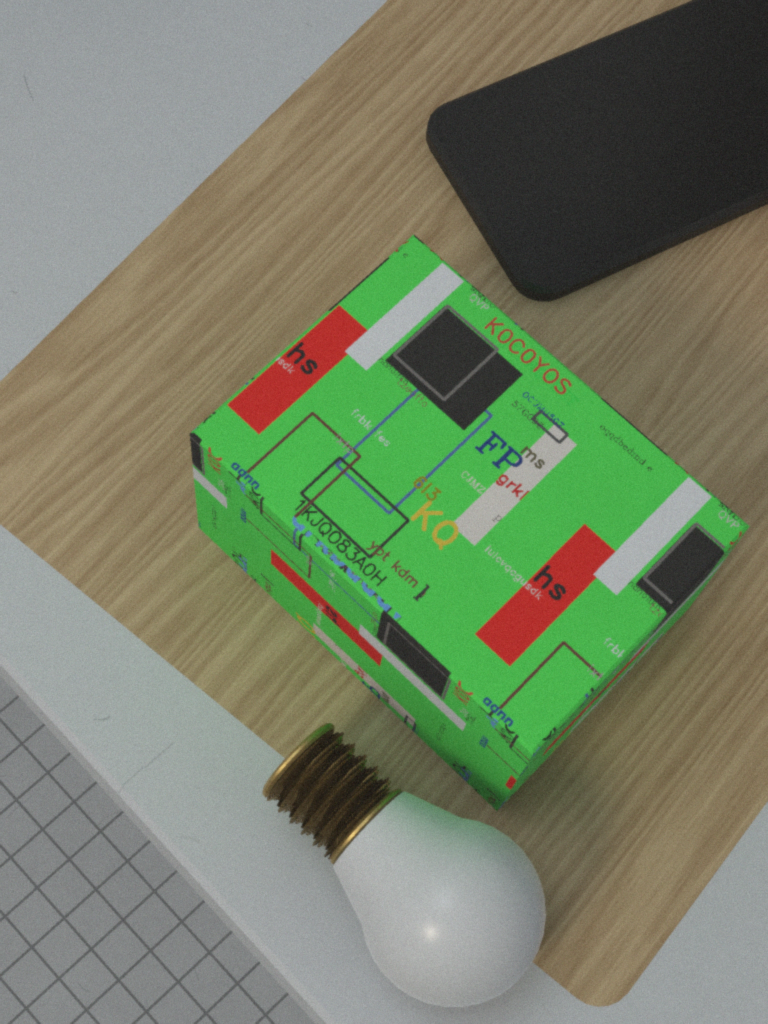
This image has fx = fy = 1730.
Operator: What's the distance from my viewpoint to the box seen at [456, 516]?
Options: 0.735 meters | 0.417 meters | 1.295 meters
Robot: 0.417 meters
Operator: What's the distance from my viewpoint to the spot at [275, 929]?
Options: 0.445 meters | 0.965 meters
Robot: 0.445 meters
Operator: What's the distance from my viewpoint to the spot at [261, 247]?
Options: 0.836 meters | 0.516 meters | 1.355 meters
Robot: 0.516 meters
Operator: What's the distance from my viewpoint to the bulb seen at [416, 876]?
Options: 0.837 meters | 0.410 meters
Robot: 0.410 meters
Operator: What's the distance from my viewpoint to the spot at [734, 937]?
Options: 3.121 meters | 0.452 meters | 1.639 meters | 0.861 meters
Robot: 0.452 meters
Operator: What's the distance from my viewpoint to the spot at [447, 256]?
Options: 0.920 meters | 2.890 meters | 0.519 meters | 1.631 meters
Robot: 0.519 meters
